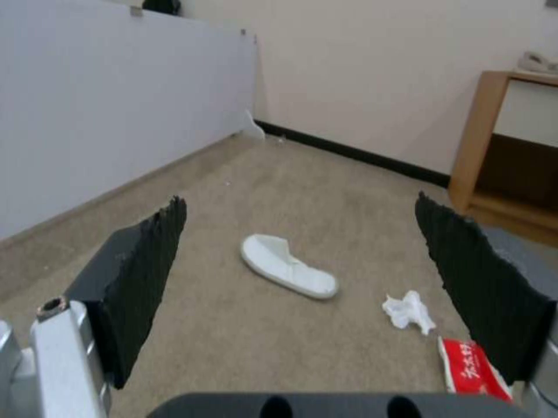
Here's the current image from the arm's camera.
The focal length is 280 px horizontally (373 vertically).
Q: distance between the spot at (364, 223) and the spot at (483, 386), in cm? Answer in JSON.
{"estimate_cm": 52.6}
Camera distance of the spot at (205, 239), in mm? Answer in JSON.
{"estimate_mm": 770}
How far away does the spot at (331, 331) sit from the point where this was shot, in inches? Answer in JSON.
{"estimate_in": 22.9}
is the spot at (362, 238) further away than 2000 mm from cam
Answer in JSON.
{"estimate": false}
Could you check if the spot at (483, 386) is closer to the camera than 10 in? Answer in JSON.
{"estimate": false}
